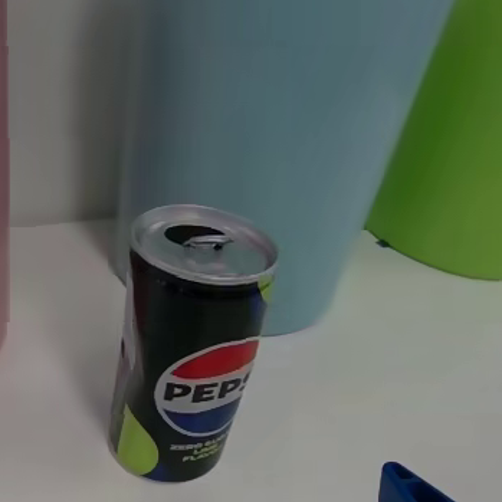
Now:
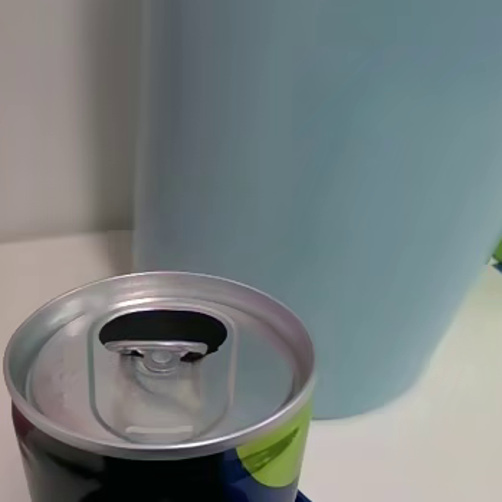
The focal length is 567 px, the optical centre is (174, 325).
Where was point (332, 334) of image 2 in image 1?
hidden
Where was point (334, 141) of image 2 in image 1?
[268, 131]
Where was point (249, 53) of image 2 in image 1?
[216, 78]
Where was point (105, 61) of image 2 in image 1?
[93, 87]
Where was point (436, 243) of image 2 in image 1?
[332, 199]
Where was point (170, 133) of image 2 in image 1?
[160, 130]
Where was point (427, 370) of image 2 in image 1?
[334, 306]
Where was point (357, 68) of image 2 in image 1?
[280, 87]
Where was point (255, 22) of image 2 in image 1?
[220, 60]
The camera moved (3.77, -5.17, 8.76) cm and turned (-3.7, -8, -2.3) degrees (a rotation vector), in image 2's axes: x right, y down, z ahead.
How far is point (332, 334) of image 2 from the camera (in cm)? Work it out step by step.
In image 1: hidden, so can't triangulate
Depth ~ 20.2 cm
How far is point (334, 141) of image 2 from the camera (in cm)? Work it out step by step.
In image 1: (268, 131)
Lens distortion: small
With the camera's turn undone = (268, 131) rotated by (3.7, 8, 2.3) degrees = (364, 87)
Parallax in y = 87 - 141 = -54 px
Pixels from centre = 87 - 325 = -238 px
Depth = (focal length * move down - pixels from centre * move ahead) / parallax = (567 * (-5.17) - (-238) * 8.76) / (-54) = (-2931.39 - (-2084.88)) / (-54) = -846.51 / (-54) = 15.7 cm
